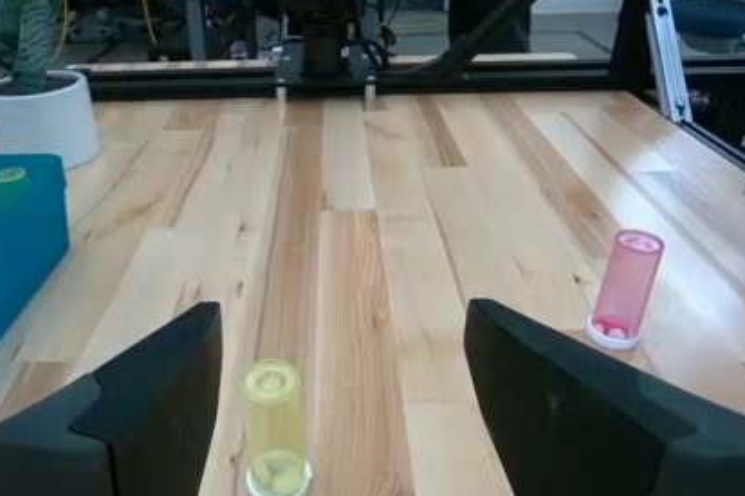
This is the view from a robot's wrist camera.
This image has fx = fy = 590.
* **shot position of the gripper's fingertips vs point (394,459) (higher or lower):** higher
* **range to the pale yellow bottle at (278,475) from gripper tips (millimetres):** 154
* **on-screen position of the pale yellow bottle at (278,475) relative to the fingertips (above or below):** below
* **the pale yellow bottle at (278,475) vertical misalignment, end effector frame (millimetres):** 121 down
